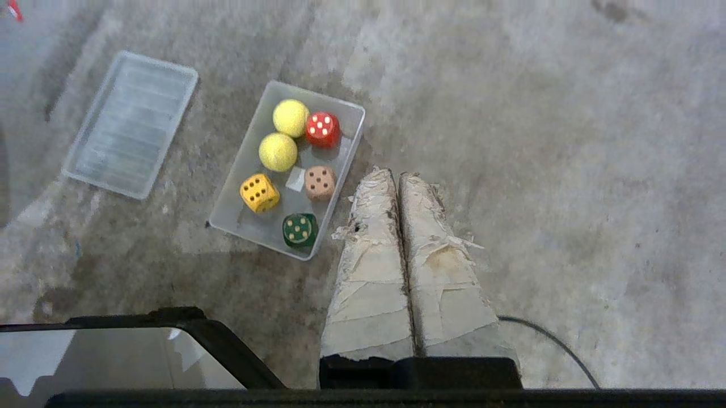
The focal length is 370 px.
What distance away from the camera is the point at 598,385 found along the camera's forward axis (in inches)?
22.68

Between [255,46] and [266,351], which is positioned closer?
[266,351]

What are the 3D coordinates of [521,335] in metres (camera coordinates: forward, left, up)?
(0.590, -0.257, -0.210)

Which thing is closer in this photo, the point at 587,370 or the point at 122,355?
the point at 122,355

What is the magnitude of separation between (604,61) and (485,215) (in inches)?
14.86

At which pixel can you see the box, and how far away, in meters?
[243,209], 0.666 meters

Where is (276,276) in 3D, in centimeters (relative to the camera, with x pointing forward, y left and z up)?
(63.8, 15.2, -12.3)

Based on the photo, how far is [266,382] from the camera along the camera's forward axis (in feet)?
1.386

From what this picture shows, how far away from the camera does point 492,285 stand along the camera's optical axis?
0.608 m

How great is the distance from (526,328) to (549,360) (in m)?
0.059

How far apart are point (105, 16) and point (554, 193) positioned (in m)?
0.972

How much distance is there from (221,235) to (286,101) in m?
0.268

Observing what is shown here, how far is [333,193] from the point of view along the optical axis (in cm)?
60.3

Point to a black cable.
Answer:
(551, 335)

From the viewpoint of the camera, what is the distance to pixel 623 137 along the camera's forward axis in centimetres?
64.7

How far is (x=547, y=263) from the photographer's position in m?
0.610

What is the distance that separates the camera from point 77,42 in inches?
30.14

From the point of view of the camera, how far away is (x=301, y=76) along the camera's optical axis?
0.714m

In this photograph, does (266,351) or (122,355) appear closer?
(122,355)
